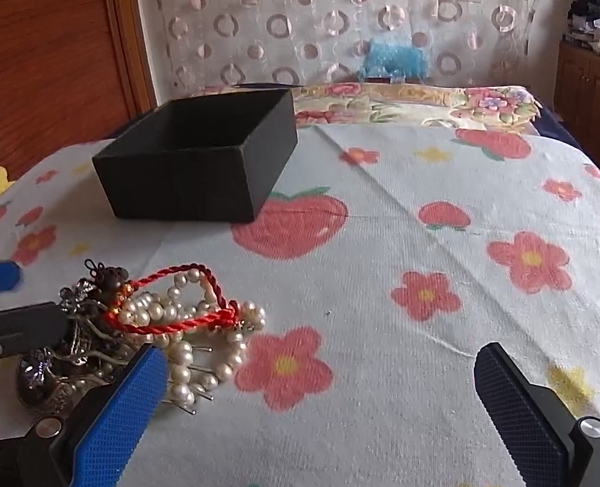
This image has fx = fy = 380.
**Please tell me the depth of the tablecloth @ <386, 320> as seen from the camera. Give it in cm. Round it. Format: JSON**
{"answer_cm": 18}

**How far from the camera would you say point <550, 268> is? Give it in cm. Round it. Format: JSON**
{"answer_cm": 19}

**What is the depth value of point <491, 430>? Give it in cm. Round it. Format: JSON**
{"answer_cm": 12}

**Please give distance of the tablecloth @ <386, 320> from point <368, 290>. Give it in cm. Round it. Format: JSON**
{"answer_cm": 2}

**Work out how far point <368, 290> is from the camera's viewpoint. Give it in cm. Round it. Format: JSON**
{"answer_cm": 20}

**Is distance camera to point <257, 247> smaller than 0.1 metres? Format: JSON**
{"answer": false}

